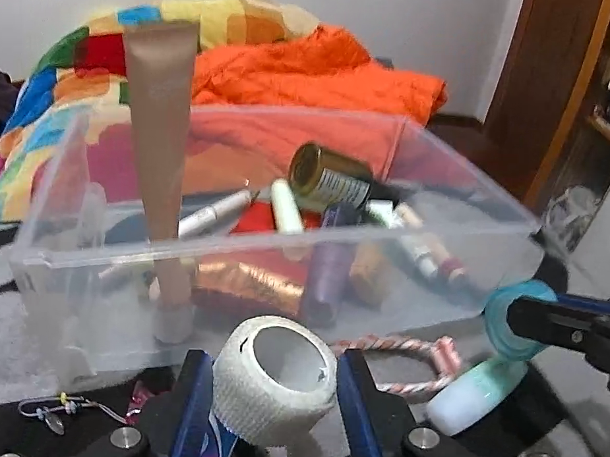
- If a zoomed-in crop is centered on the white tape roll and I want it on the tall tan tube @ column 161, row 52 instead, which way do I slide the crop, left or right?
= left
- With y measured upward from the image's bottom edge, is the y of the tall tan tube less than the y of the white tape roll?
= no
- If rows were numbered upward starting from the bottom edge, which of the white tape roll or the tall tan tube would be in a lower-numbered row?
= the white tape roll
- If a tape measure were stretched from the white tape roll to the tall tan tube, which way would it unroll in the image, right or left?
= left
